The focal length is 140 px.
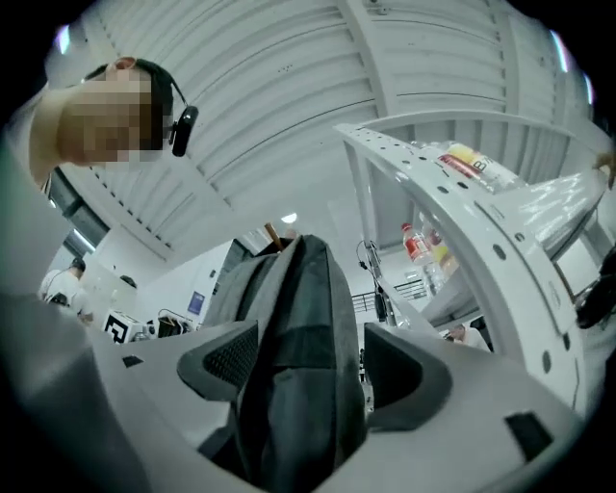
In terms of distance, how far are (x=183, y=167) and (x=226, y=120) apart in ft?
2.347

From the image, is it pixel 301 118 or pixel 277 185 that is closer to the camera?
pixel 301 118

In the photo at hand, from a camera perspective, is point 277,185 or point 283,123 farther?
point 277,185

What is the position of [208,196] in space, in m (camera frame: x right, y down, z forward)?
(-1.167, -0.579, 1.446)

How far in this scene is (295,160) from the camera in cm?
123.6

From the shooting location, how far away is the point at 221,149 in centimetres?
109.7

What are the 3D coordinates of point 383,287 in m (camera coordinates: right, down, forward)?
(0.281, 0.154, 0.504)

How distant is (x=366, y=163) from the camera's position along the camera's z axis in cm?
39.3

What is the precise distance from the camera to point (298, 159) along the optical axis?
123.3 cm

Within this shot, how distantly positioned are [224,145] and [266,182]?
53.6cm

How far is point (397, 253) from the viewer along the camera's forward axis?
2.257 feet

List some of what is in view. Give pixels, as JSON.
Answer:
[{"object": "backpack", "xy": [298, 347]}]

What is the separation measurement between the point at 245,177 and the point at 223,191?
0.326 meters

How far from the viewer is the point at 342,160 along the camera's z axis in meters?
1.250

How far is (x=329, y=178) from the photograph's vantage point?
54.59 inches

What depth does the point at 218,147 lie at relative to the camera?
1.081m

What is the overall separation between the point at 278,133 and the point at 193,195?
1.223 metres
